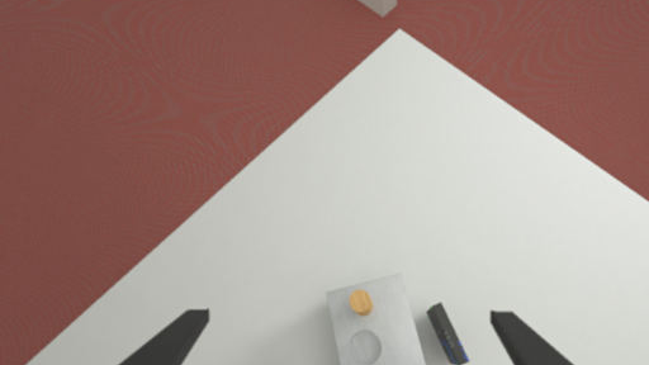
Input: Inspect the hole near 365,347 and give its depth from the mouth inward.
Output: about 0.009 m
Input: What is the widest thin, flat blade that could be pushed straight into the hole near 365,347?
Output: about 0.030 m
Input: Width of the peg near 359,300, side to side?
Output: about 0.018 m
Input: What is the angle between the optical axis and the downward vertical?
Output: about 22 deg
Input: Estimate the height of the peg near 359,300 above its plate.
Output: about 0.050 m
